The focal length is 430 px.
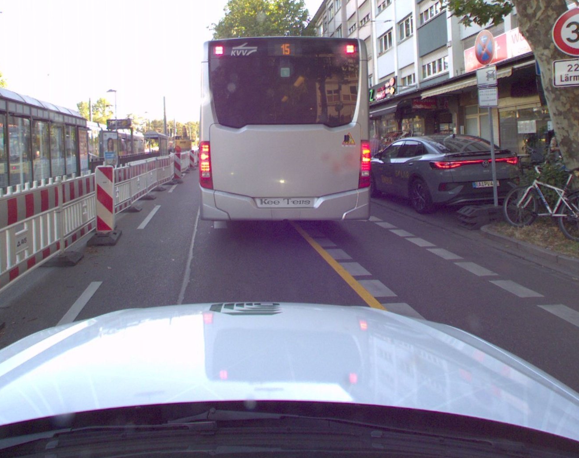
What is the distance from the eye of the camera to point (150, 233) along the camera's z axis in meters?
7.17

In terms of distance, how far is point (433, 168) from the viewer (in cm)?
870

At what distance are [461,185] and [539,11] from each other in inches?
136

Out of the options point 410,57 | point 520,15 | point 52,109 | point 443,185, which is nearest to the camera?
point 520,15

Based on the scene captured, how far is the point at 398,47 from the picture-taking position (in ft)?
83.3

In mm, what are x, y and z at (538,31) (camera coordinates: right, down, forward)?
(3348, -2636, 5814)

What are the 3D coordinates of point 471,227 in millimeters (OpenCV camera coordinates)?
(3011, -83, 7759)

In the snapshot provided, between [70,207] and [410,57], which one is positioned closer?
[70,207]

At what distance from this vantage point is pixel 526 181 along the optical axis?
7.11 metres

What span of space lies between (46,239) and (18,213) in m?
0.84

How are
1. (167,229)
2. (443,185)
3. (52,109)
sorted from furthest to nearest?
(52,109)
(443,185)
(167,229)

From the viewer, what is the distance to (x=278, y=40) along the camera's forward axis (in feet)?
19.5

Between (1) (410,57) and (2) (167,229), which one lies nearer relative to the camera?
(2) (167,229)

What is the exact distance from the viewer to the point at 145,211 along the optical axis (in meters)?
9.49

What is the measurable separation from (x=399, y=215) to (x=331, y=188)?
3.40 m

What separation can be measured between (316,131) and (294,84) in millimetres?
741

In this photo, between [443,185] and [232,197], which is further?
[443,185]

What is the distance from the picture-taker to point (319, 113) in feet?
19.9

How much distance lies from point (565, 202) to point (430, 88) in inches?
513

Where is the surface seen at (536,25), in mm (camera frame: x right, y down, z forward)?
(3227, -2633, 5626)

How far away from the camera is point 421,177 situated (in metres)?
9.08

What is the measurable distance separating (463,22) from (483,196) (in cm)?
319

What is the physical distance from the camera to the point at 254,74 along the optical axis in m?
5.86
